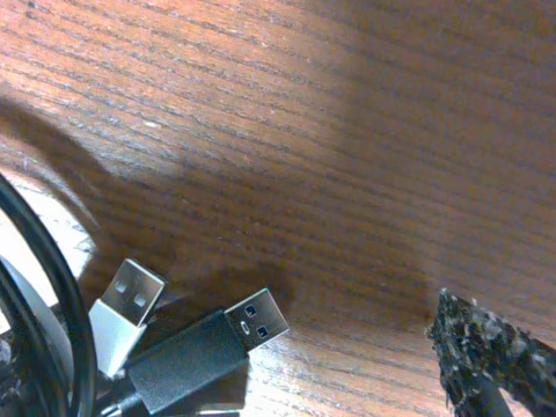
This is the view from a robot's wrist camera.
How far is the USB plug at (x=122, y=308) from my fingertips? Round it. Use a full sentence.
The distance separating the USB plug at (x=122, y=308) from the fingertips is 3 centimeters.
